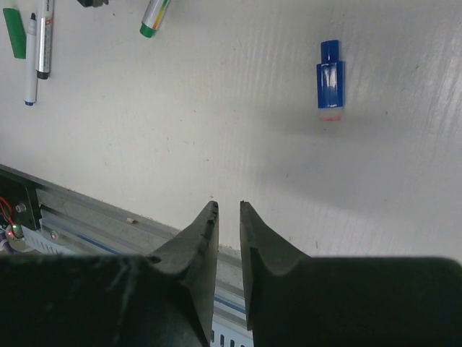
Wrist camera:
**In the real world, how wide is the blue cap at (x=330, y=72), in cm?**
1.3 centimetres

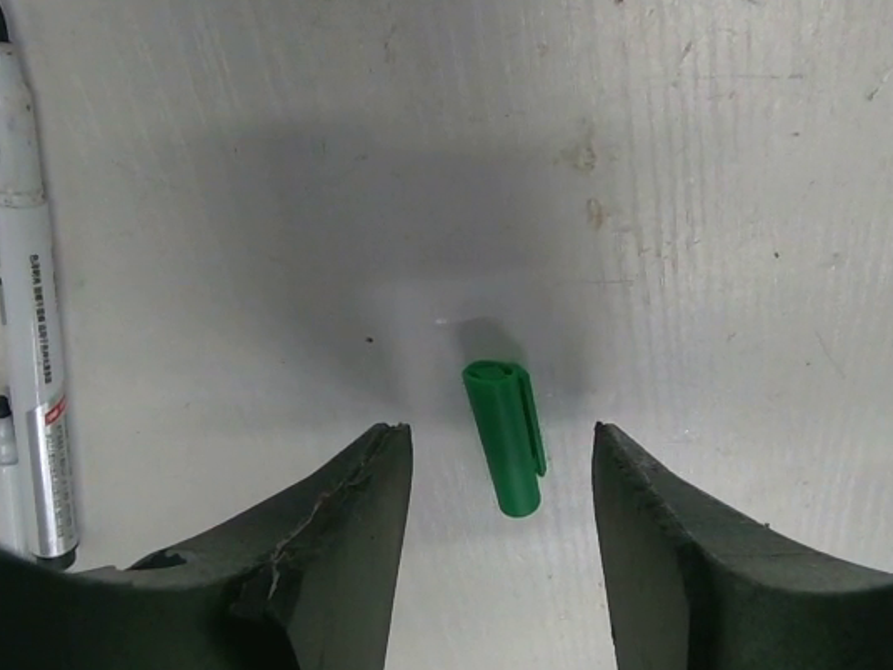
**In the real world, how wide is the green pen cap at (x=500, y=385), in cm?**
1.4 centimetres

